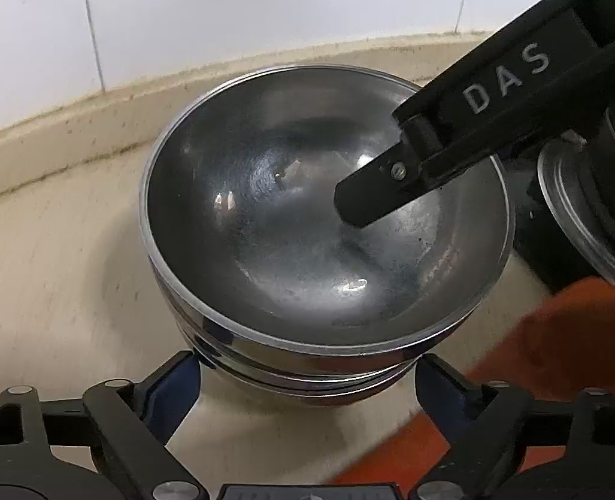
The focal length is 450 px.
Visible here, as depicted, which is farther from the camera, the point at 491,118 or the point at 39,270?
the point at 39,270

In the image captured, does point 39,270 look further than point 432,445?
Yes

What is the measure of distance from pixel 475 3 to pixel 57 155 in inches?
16.19

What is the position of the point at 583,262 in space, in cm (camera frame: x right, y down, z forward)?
(18.4, 0.8, 25.8)

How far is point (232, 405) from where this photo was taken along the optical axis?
0.625 ft

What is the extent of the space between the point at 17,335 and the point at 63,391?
47 millimetres

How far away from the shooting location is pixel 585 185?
0.289 meters

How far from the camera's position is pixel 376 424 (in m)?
0.188

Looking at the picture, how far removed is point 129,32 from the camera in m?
0.260

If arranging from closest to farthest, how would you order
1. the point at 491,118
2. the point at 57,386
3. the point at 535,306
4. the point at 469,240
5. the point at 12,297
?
the point at 491,118
the point at 469,240
the point at 57,386
the point at 12,297
the point at 535,306

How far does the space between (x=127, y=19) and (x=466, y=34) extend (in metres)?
0.328

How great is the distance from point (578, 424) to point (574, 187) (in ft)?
0.911

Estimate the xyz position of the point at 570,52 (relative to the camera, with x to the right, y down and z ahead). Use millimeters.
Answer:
(57, -43, 78)

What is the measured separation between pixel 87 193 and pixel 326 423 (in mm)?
212

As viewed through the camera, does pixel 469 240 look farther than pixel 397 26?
No

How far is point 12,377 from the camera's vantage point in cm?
18.5

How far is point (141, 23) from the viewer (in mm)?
260

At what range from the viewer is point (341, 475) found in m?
0.168

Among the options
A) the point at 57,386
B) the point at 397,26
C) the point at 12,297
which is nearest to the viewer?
the point at 57,386

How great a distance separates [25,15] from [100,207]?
13.9cm

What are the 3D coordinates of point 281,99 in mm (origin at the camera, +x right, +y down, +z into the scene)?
(-10, -58, 165)

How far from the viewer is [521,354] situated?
20.6 centimetres

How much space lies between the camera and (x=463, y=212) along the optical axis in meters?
0.161
